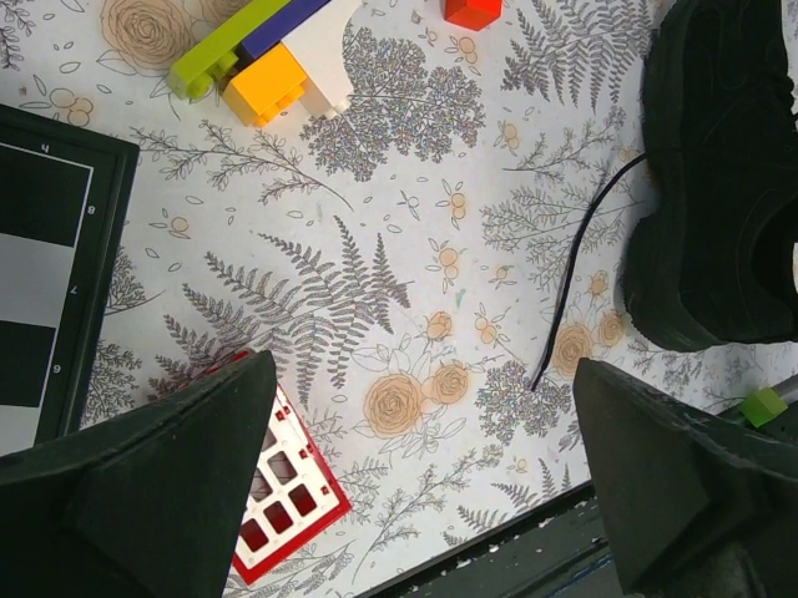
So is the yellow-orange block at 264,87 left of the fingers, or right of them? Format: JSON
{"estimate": "left"}
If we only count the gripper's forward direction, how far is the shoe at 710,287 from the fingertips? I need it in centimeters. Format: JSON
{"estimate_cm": 16.8}
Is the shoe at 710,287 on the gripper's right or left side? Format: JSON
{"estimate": "right"}
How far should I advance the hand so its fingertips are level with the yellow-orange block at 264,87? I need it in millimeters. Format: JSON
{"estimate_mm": 157}
